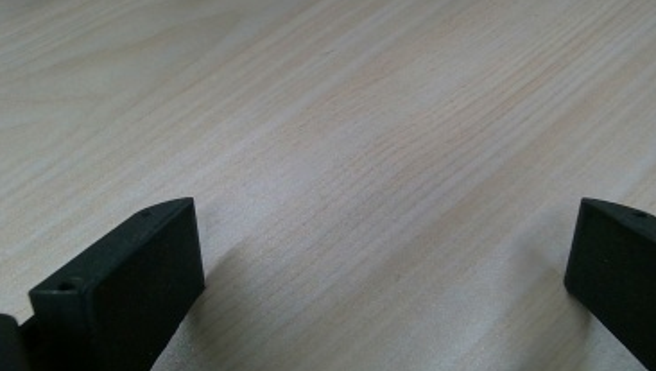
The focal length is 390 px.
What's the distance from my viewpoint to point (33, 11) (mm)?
approx. 247 mm
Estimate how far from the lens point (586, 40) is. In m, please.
approx. 0.215 m
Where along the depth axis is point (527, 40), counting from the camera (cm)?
approx. 21.8 cm
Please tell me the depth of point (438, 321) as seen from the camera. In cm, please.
approx. 14.4 cm
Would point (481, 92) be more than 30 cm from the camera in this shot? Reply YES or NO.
NO
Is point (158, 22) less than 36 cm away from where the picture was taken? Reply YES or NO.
YES
